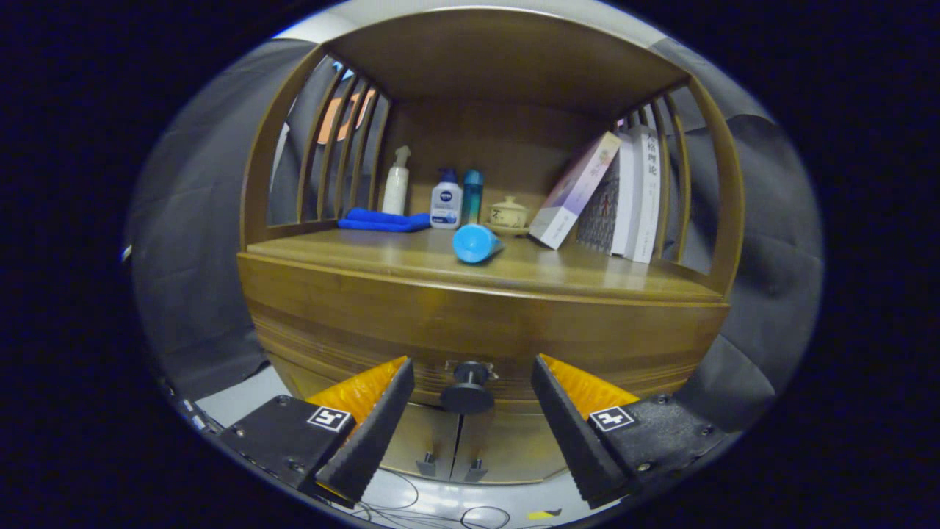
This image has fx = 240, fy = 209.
Is the blue cup too wide for the fingers, given they open to 2 centimeters? (yes/no)
Yes

would the blue cloth at 363,219 travel farther from the camera or closer to it on its way to the blue cup?
Closer

